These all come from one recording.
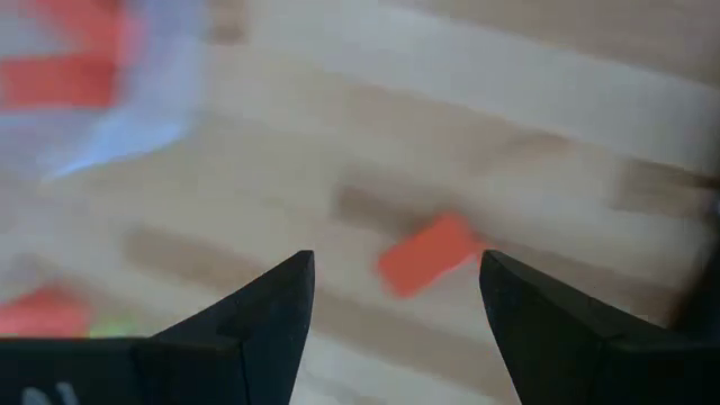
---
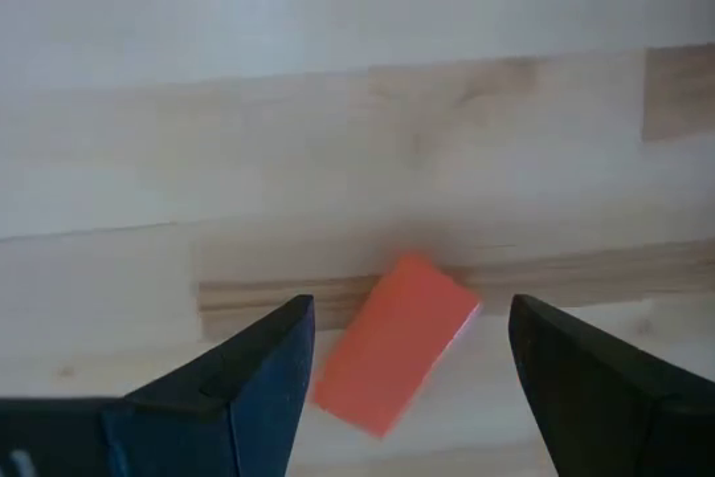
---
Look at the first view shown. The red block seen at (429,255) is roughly 3.0 centimetres across.
